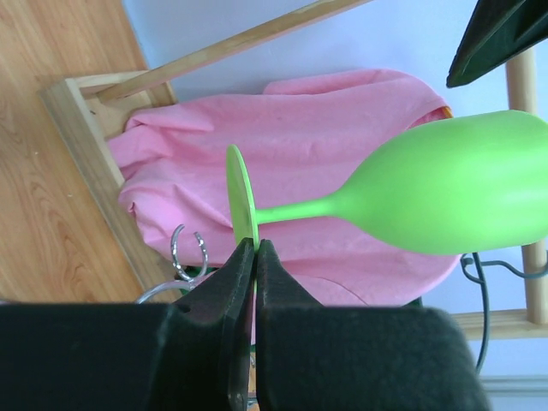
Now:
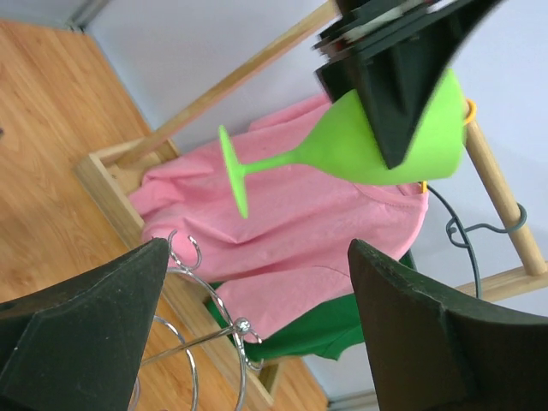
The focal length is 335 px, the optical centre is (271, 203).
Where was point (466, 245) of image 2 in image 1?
[480, 280]
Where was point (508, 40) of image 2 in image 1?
out of view
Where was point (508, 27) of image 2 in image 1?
out of view
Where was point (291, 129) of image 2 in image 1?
[317, 105]
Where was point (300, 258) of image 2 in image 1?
[307, 263]
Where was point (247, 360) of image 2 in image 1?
hidden
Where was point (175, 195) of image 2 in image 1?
[163, 149]
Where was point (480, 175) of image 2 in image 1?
hidden
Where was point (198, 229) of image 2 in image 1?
[189, 200]
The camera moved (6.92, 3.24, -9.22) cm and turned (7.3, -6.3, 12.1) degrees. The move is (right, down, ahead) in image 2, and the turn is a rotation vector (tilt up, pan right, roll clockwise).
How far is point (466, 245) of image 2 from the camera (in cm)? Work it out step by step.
Match in image 1: (480, 280)
Lens distortion: small
With the camera's turn undone = (480, 280) rotated by (-7.3, 6.3, -12.1) degrees = (561, 279)
Parallax in x = 561 - 466 = 95 px
Pixels from centre = 561 - 271 = 290 px
Depth = (focal length * move right - pixels from centre * move ahead) / parallax = (335 * 6.92 - 290 * (-9.22)) / 95 = (2318.2 - (-2673.8)) / 95 = 4992 / 95 = 52.5 cm
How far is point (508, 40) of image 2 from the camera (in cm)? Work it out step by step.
Match in image 1: out of view, so can't triangulate
Depth by eye ≈ 58.8 cm
